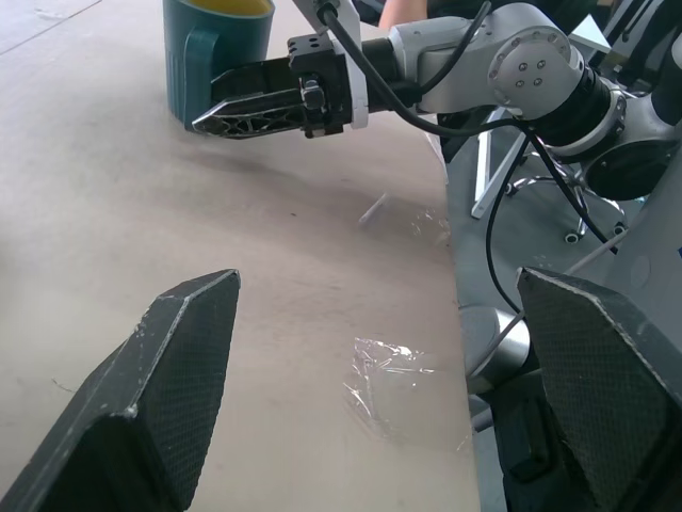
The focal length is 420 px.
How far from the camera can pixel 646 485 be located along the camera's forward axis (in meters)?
0.061

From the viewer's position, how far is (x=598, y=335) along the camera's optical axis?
0.072 m

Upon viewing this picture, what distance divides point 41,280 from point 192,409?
18.5 centimetres

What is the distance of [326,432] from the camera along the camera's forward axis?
0.640ft

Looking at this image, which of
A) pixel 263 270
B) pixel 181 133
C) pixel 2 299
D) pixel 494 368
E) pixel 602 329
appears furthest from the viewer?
pixel 494 368

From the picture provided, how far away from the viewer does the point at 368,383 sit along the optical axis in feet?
0.718

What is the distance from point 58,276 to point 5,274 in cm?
2.3

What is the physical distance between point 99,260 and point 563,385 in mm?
226

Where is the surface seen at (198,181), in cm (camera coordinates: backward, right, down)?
(-28.7, -9.8, -5.2)

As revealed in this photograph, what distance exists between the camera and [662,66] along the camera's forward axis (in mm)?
276

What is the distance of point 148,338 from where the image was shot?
0.219 feet

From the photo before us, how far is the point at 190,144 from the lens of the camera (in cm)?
31.1

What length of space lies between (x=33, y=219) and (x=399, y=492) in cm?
24.0

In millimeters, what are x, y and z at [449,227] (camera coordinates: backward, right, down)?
(-330, 85, -23)

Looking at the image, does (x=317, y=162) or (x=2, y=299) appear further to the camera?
(x=317, y=162)

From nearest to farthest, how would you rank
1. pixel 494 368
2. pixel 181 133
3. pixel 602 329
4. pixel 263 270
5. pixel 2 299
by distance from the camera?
pixel 602 329
pixel 2 299
pixel 263 270
pixel 181 133
pixel 494 368

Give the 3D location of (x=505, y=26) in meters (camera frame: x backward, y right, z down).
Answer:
(-0.260, 0.103, -0.145)

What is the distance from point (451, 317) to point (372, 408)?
0.087 metres

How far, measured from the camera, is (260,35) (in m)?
0.286

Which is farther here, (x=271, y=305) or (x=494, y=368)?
(x=494, y=368)

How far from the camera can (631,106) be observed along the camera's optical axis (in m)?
0.300

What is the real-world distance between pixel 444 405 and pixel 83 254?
0.211 meters

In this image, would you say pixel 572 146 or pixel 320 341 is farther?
pixel 572 146
